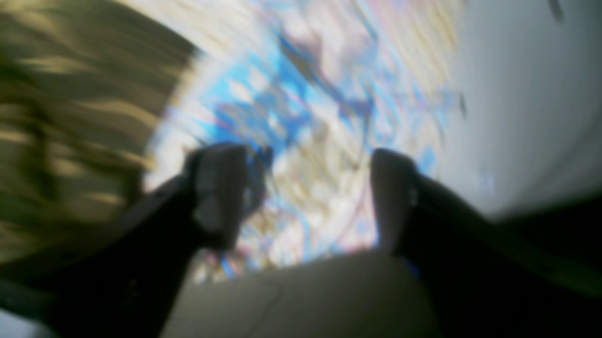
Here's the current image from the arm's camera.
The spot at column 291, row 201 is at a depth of 248 mm.
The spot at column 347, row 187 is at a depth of 263 mm.
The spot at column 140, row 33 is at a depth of 176 mm.
